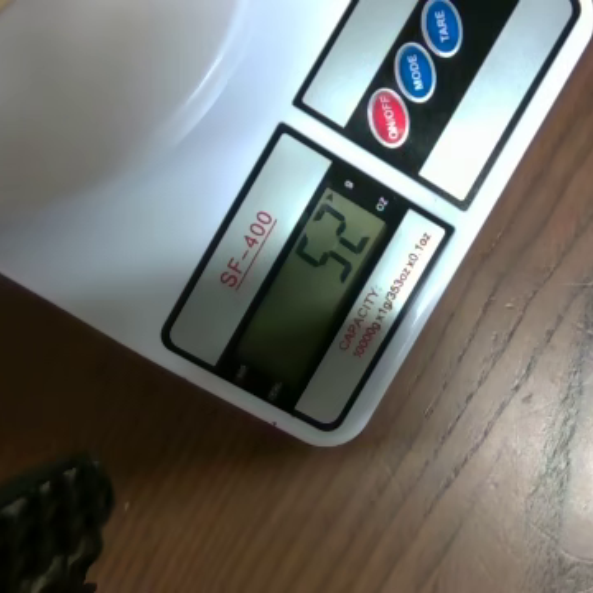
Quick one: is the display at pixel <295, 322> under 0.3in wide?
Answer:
no
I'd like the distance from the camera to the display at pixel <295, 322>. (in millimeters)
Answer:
148mm
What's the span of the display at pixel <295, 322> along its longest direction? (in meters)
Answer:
0.053m
